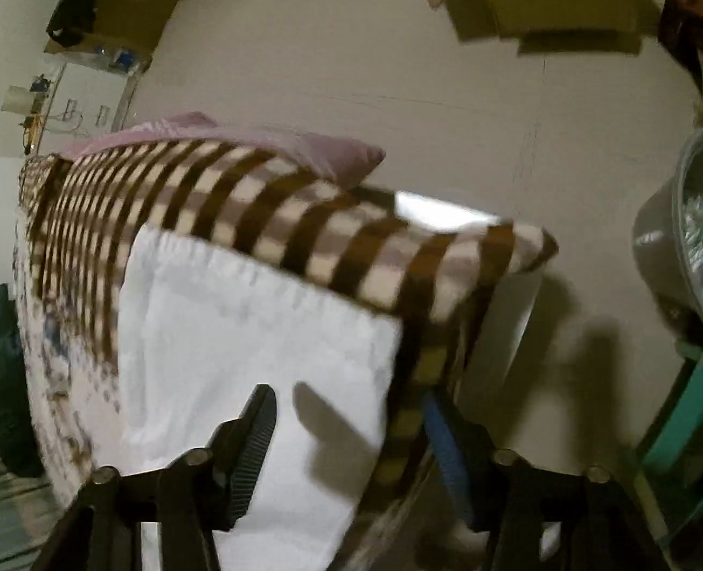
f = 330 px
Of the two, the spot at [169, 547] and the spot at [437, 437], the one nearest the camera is the spot at [169, 547].
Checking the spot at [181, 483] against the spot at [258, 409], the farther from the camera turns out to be the spot at [258, 409].
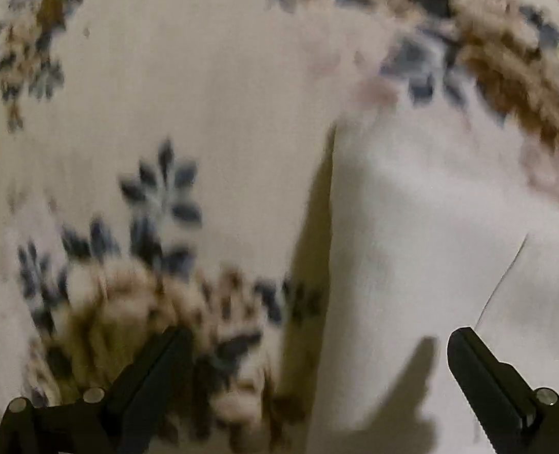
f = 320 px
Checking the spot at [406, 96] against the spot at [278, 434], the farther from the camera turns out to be the spot at [406, 96].
